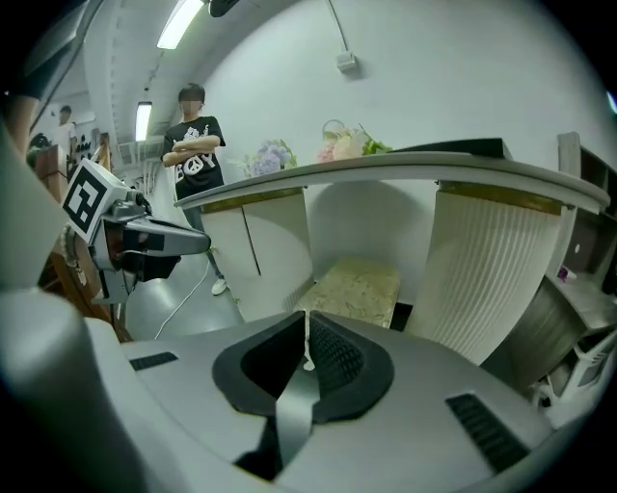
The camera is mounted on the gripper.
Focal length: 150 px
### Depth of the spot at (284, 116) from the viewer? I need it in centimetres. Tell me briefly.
I'd estimate 65.6 centimeters.

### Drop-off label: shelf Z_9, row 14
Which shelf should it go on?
It should go on shelf Z_9.

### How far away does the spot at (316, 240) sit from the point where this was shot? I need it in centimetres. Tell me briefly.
About 89.5 centimeters from the camera.

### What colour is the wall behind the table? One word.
White

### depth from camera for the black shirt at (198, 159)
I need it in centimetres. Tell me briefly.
76.3 centimeters, roughly.

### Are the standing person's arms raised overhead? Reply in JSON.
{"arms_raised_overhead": false, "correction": "The person's arms are folded across the chest."}

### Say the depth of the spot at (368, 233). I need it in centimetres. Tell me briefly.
Depth: 69.9 centimeters.

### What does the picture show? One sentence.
A wide-angle view over a gripper shows a long table with flowers on top and a low padded seat beneath it, while a person stands nearby with folded arms.

